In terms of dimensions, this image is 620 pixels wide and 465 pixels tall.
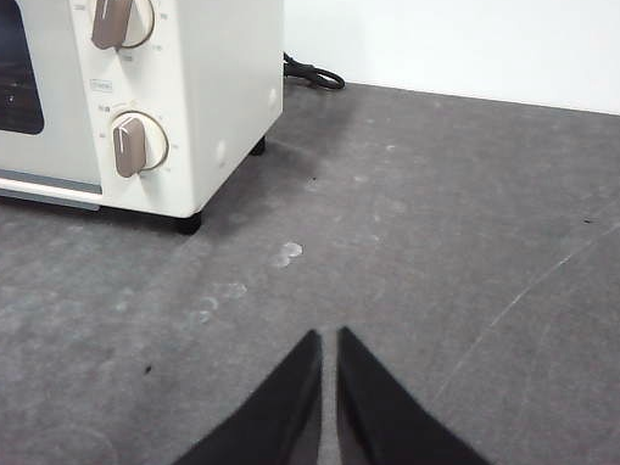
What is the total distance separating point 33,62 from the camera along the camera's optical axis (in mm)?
327

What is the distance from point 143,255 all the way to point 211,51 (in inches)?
5.46

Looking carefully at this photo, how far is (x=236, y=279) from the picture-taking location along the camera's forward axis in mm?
350

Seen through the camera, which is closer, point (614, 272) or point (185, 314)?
point (185, 314)

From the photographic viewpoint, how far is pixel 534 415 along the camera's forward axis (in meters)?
0.270

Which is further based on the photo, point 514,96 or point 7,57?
point 514,96

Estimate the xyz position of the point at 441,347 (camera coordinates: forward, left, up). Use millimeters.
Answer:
(306, -73, -64)

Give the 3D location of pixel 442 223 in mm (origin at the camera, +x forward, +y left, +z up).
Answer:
(422, -103, 7)

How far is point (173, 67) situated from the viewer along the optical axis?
0.998 feet

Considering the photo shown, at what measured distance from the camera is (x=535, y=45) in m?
0.639

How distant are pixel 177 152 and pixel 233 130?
0.071 meters

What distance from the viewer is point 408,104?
2.152ft

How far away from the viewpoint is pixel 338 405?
0.114 metres

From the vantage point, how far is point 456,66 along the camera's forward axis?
0.673 meters

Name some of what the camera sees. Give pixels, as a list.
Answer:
- black power cord [311,74]

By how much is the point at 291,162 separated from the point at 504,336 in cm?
25.8

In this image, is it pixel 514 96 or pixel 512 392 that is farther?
pixel 514 96

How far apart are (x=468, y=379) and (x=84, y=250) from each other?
0.832 feet
